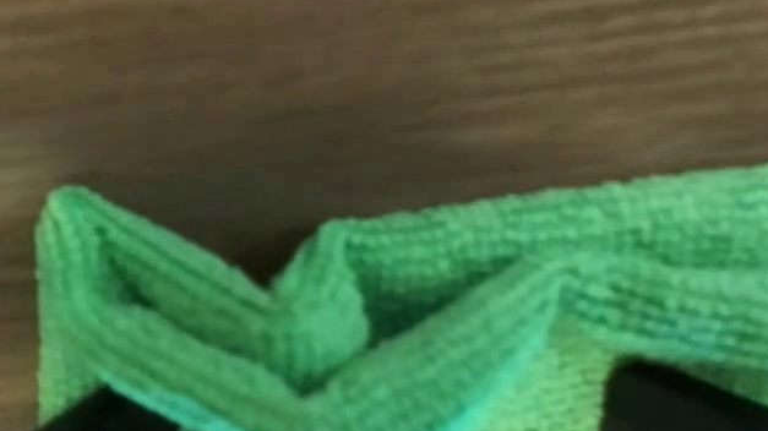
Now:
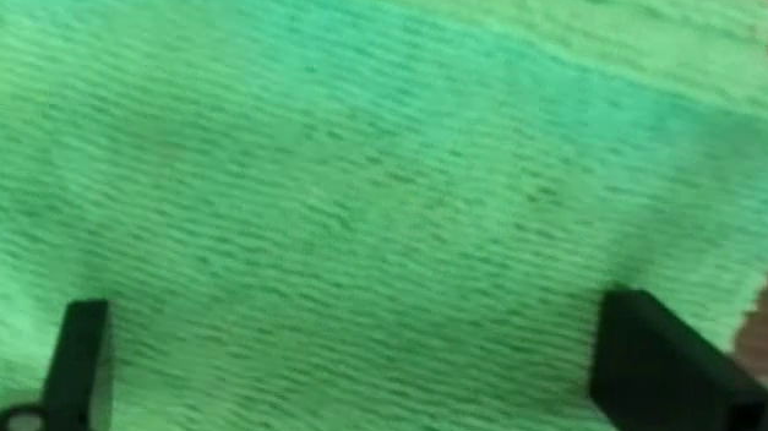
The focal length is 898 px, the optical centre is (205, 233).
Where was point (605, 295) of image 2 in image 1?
moved
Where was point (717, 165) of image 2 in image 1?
out of view
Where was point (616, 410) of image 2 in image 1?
on the gripper
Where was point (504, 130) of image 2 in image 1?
out of view
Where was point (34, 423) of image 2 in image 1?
on the gripper
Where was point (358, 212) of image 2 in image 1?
out of view
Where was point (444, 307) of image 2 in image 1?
out of view
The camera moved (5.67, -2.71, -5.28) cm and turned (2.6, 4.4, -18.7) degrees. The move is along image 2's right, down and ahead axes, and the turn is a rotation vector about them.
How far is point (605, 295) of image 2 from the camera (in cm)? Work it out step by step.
In image 1: it moved, so can't triangulate
Depth by eye ≈ 15.8 cm
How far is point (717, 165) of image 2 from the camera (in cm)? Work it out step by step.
In image 1: out of view, so can't triangulate
Depth by eye ≈ 15.1 cm
